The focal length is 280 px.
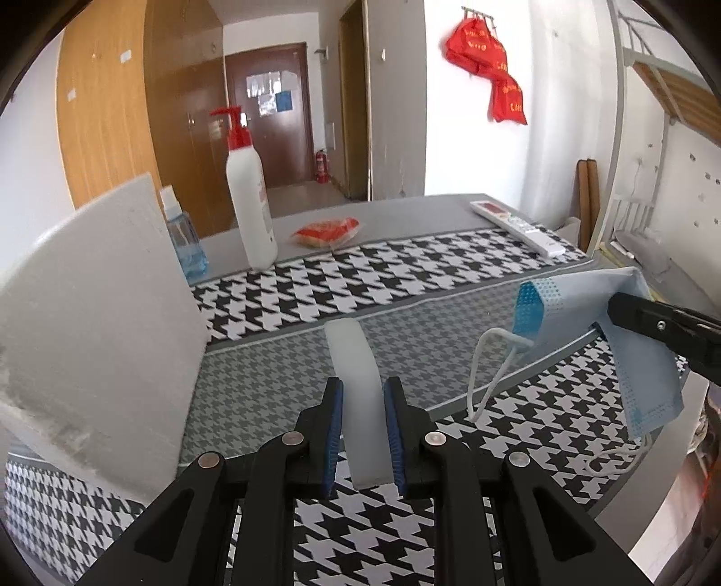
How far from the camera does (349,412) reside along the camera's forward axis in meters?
0.122

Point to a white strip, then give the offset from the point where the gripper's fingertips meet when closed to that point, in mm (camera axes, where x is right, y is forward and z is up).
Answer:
[356, 387], offset (-3, -3, 0)

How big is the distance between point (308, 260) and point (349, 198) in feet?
8.549

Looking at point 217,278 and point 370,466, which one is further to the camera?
point 217,278

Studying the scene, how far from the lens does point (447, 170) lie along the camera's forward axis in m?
1.229

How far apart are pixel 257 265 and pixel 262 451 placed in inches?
10.90

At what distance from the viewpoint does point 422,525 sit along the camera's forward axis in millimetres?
119

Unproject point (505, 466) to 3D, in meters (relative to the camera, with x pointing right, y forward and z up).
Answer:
(0.041, 0.063, -0.044)

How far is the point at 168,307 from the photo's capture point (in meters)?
0.167

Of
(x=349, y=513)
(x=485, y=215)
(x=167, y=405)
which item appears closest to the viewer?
(x=349, y=513)

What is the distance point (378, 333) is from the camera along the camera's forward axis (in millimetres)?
234

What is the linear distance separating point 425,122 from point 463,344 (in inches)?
49.58

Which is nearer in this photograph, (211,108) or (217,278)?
(217,278)

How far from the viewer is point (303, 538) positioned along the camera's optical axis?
11.4 cm

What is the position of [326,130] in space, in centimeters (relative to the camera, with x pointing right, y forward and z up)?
(-45.1, 288.7, 227.4)

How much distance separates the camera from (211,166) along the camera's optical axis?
182.2 centimetres

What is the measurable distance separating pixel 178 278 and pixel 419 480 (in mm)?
214

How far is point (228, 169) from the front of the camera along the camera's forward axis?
0.240 metres
